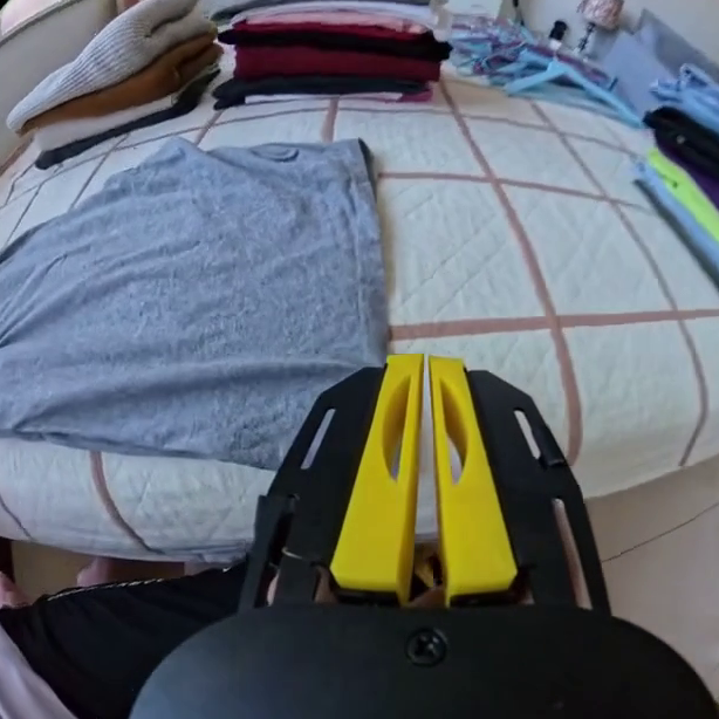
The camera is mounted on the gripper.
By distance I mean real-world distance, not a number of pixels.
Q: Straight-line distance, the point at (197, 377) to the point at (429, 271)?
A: 0.215 metres
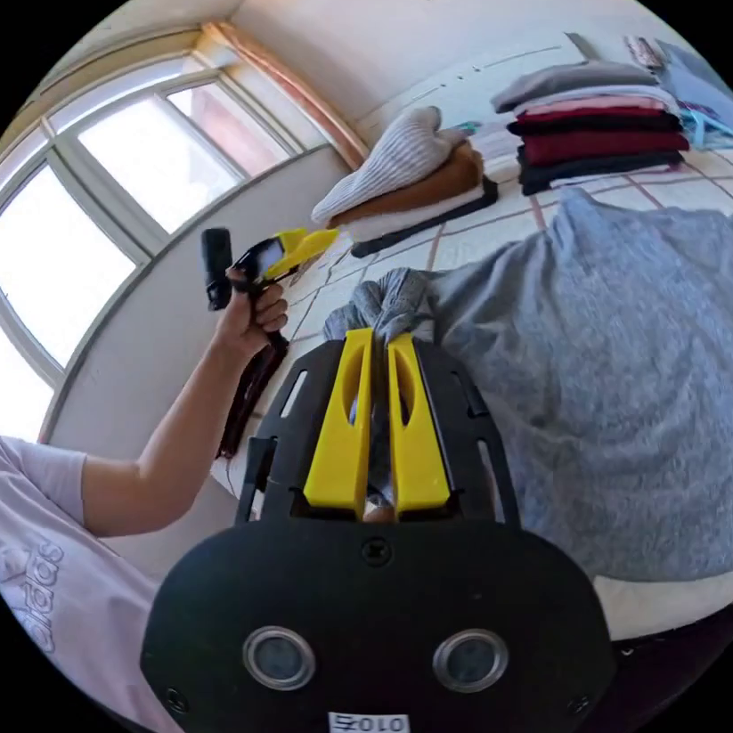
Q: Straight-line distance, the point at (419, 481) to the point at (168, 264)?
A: 1.259 metres
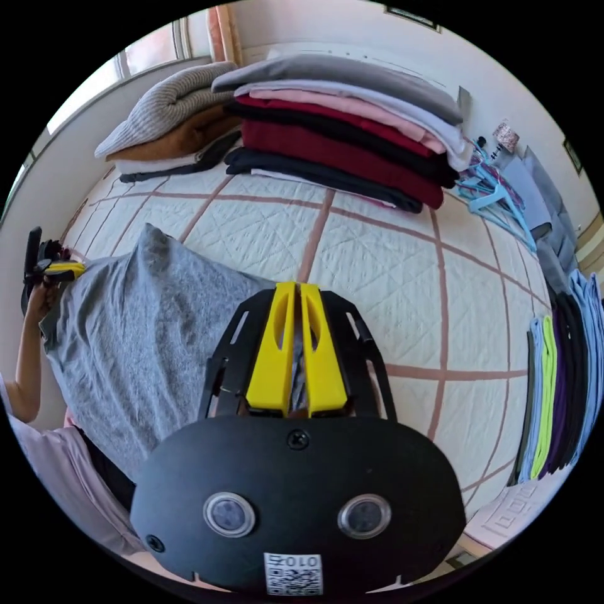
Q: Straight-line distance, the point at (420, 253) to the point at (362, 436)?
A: 0.270 metres
